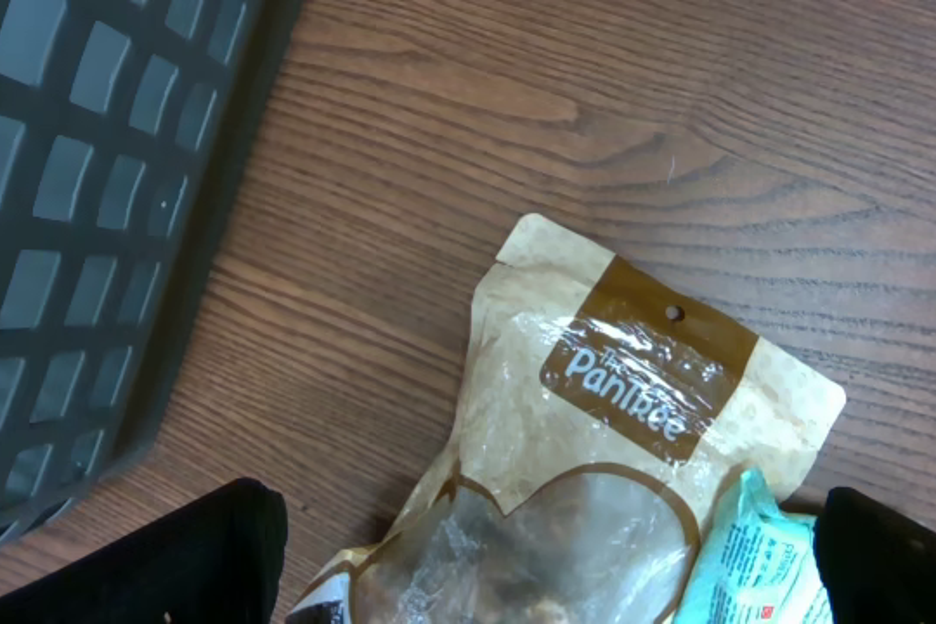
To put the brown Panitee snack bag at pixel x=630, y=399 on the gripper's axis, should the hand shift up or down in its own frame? down
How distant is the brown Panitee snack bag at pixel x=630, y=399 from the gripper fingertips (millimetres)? 134mm
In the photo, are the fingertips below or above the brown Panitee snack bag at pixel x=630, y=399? below
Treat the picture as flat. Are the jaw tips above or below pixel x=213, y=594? above
